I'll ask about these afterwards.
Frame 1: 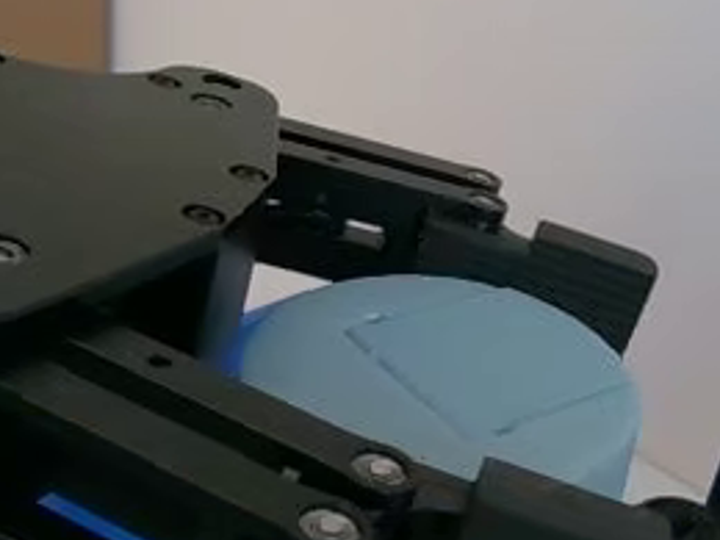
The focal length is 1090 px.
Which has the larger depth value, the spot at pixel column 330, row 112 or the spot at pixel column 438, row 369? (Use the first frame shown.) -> The spot at pixel column 330, row 112
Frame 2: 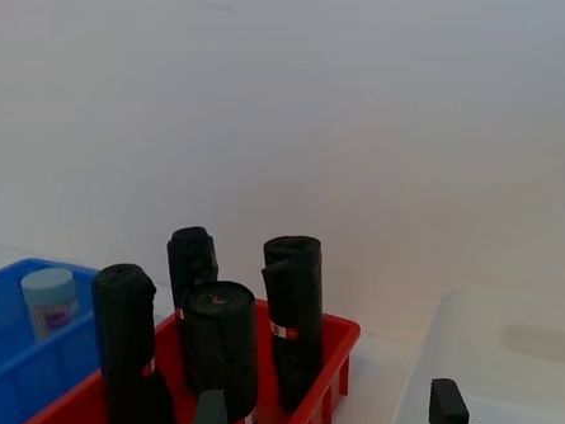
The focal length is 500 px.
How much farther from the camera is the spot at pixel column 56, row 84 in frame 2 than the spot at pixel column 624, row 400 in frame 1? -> 55.0 centimetres
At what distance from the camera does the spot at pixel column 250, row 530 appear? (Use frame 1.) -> 9.1 centimetres
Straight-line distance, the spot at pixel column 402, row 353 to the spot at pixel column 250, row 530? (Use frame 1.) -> 3.9 centimetres
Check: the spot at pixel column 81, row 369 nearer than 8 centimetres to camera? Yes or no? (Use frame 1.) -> No
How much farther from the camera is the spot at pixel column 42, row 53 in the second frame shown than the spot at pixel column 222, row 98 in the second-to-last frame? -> 50.9 centimetres
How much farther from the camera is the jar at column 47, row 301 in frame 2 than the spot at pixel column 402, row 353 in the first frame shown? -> 39.6 centimetres
